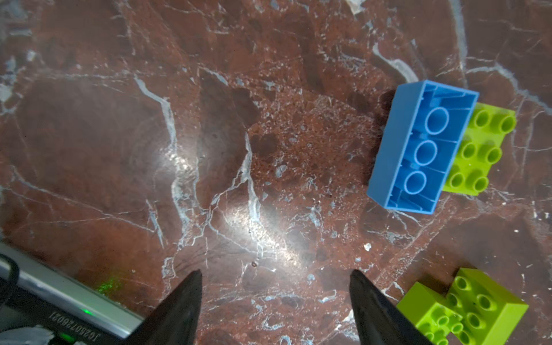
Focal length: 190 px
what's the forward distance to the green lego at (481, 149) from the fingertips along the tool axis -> 4.1cm
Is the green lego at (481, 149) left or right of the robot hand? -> right
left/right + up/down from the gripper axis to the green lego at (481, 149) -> right by 11.9cm, then up by 4.9cm
